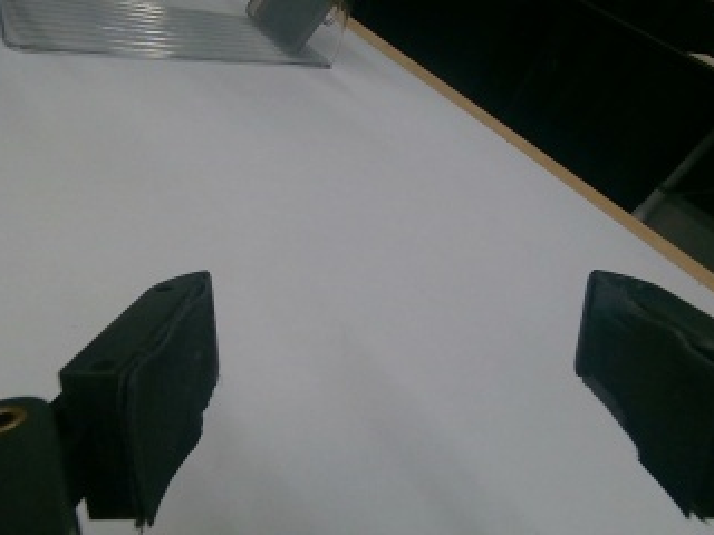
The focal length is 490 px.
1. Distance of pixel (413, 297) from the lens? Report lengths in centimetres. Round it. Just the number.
24
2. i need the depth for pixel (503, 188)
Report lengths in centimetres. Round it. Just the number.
38
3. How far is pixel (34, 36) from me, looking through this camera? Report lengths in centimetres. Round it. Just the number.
29
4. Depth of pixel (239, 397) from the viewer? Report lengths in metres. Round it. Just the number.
0.17
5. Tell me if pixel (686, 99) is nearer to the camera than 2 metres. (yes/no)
yes
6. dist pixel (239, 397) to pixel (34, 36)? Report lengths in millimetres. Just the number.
274
